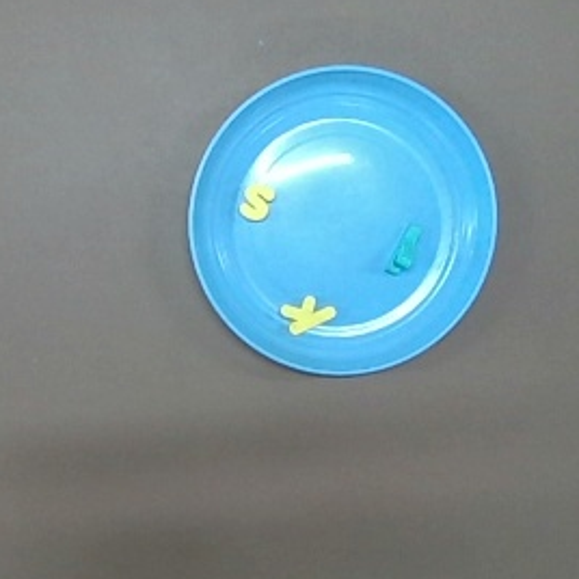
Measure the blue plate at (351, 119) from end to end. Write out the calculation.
True size ≈ 19.9 cm
Opposite edges: (342, 65), (342, 376)
Size in pixels = 376 − 65 = 311 px
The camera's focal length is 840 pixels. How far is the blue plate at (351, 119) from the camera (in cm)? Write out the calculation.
Distance = focal length × true size ÷ size in pixels = 840 × 19.9 ÷ 311 = 53.7 cm
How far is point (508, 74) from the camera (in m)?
0.548
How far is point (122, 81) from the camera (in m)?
0.553
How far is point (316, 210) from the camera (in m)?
0.554
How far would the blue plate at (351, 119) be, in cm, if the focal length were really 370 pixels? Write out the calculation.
Distance = focal length × true size ÷ size in pixels = 370 × 19.9 ÷ 311 = 23.7 cm
